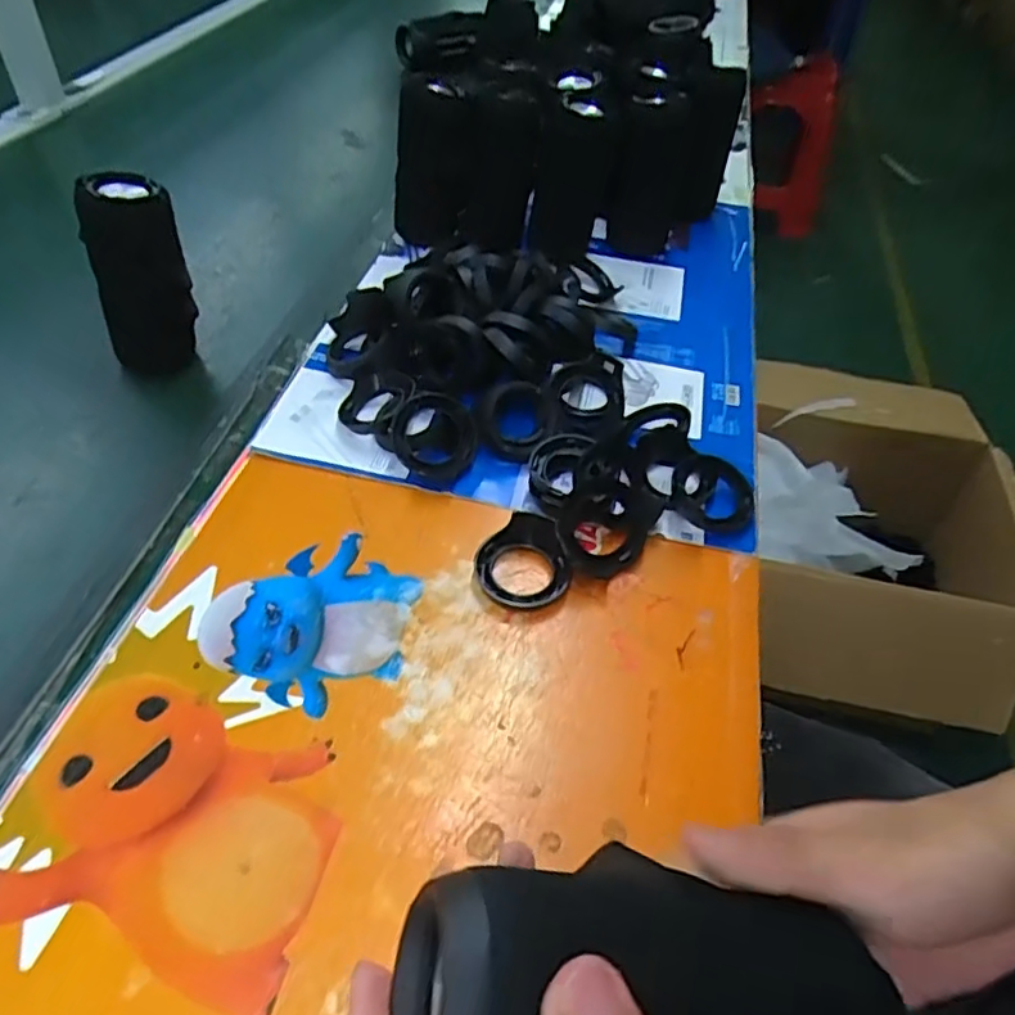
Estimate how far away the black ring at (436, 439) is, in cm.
54.3
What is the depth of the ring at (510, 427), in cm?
54.9
